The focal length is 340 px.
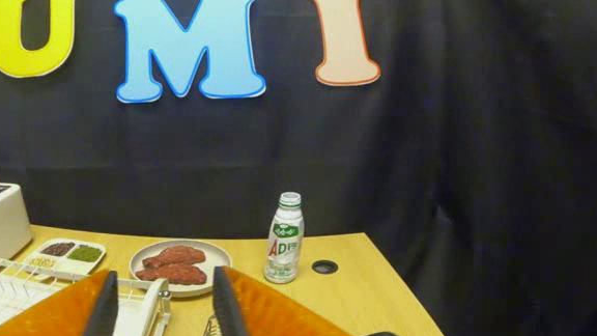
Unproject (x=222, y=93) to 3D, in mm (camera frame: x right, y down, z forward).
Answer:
(-164, -189, 724)

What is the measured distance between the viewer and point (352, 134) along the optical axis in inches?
31.99

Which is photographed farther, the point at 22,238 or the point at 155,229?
the point at 155,229

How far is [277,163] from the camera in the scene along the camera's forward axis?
2.582ft

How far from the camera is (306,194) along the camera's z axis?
2.693 feet

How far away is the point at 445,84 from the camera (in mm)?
838

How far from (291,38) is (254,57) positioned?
0.337ft

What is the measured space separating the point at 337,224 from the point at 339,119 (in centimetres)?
29.5

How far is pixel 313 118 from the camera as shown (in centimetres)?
78.2

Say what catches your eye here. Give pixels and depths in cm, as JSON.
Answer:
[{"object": "tabletop", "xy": [386, 311], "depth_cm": 53.3}]

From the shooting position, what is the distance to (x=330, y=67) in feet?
2.507

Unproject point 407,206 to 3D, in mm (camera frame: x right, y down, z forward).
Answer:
(311, 123, 908)

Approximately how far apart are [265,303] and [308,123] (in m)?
0.686

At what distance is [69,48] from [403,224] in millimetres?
1017

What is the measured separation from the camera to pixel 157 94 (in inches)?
27.32

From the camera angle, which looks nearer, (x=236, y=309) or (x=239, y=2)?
(x=236, y=309)

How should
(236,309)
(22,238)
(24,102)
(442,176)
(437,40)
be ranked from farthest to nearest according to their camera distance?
(442,176) > (437,40) > (24,102) > (22,238) > (236,309)

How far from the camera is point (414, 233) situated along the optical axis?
94.1cm
